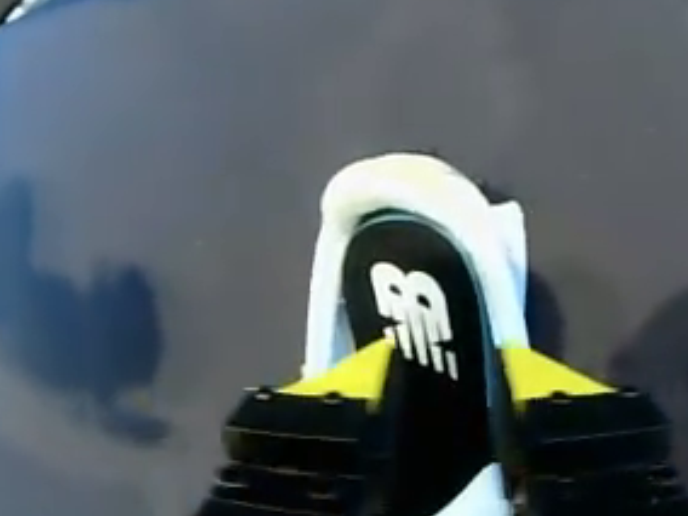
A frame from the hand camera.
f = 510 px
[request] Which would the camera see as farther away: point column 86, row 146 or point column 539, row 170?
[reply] point column 86, row 146
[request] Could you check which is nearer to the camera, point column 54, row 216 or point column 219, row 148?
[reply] point column 219, row 148
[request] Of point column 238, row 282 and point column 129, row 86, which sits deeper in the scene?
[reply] point column 129, row 86
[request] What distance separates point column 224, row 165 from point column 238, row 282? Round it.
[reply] approximately 8 cm
